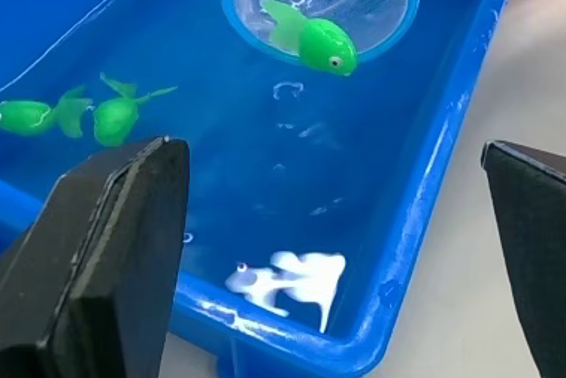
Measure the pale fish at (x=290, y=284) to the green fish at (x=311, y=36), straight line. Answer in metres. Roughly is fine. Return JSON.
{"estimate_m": 0.09}
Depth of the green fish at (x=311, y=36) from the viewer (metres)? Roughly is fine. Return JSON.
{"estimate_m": 0.22}
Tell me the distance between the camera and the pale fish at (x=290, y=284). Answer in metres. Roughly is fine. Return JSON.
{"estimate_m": 0.21}
